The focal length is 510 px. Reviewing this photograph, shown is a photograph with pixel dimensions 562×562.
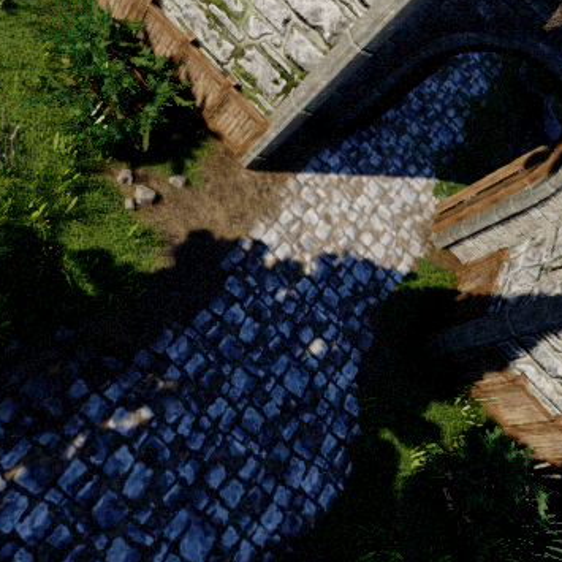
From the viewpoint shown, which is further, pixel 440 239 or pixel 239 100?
pixel 440 239

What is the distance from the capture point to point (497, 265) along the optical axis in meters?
10.8

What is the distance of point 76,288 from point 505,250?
27.4 feet

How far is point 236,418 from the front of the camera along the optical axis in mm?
7474

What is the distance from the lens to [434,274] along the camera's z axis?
1124 cm

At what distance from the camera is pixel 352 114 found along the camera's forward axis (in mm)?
10380

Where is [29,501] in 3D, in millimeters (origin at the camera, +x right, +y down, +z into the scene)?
(-2890, 2506, 5605)

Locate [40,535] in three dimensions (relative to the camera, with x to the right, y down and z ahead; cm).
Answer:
(-273, 286, 557)

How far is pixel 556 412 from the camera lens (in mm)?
9966

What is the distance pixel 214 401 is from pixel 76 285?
2562mm

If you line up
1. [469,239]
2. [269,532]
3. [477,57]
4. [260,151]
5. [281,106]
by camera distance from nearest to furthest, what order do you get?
[269,532]
[281,106]
[260,151]
[469,239]
[477,57]

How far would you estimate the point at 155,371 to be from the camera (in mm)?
6988

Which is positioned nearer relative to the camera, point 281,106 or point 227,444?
point 227,444

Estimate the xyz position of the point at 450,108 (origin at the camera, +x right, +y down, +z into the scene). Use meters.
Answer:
(4.32, -4.56, 13.79)

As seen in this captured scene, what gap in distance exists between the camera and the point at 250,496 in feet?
23.7

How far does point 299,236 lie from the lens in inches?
372

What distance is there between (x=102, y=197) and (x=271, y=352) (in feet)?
11.8

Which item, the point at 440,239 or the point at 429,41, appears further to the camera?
the point at 440,239

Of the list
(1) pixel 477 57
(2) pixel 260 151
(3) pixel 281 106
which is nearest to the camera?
(3) pixel 281 106

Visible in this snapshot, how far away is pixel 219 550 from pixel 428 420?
4.55 meters

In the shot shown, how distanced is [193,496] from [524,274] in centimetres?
702

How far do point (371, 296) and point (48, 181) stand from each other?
6.11m

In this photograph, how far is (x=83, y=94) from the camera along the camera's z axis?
6.93m
